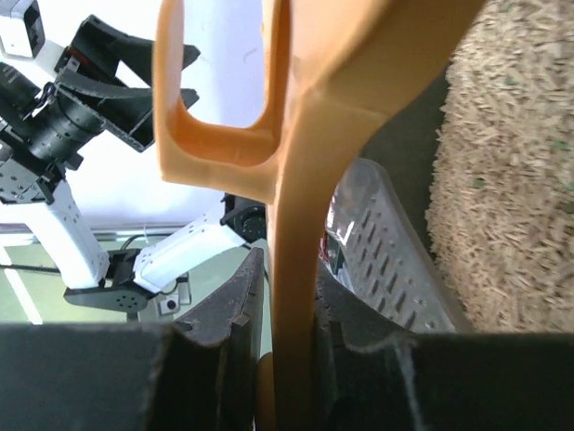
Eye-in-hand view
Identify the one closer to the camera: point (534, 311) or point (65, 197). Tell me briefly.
Out of point (534, 311) and point (65, 197), closest to the camera is point (534, 311).
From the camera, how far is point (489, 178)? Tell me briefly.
In this image, the depth of point (489, 178) is roughly 15.6 cm.
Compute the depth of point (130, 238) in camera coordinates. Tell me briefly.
Point (130, 238) is at a depth of 88.7 cm.
